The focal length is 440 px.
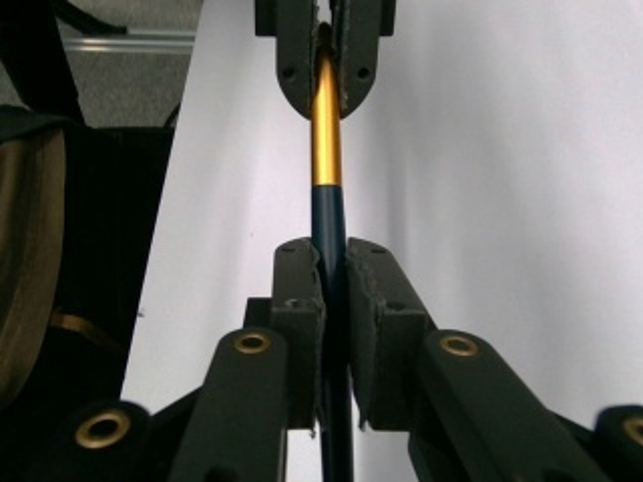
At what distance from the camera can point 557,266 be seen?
0.637ft

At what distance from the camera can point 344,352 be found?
3.78 inches

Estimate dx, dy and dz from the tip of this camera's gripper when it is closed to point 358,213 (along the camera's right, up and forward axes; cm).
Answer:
(1.7, 2.1, 8.9)

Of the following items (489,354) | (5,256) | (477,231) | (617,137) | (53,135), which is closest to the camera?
(489,354)

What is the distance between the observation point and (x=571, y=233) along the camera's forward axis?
20.1 cm

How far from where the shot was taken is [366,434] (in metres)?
0.161

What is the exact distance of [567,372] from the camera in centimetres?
17.4

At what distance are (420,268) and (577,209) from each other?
0.259ft

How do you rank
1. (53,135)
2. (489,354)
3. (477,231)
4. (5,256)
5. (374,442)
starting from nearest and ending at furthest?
(489,354) < (374,442) < (477,231) < (5,256) < (53,135)

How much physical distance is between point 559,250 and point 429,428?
155mm

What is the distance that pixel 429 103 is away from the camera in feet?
0.762

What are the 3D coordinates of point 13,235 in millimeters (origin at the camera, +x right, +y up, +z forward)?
(-197, 3, 261)

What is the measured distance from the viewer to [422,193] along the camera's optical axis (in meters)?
0.207

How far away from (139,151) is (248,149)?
17.7 cm

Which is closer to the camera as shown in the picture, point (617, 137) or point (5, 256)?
point (617, 137)

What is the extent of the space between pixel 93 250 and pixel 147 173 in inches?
2.98

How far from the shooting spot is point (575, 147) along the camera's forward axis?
0.223 metres

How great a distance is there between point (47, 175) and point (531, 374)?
0.321 metres

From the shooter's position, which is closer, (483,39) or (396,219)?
(396,219)

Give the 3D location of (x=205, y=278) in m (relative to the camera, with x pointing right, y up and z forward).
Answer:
(-0.050, -0.016, 0.185)

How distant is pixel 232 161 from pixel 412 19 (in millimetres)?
142

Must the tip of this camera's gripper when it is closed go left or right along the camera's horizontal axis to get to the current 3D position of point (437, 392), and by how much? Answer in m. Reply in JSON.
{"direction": "right", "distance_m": 0.018}

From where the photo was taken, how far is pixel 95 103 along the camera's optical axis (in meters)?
0.982

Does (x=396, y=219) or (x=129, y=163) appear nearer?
(x=396, y=219)

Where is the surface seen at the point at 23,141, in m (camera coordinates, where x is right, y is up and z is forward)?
(-0.218, 0.073, 0.299)

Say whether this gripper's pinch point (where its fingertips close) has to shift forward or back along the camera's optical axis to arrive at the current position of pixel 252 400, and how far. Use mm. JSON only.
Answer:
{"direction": "back", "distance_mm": 55}

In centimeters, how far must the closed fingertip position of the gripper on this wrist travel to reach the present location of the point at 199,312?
8.5
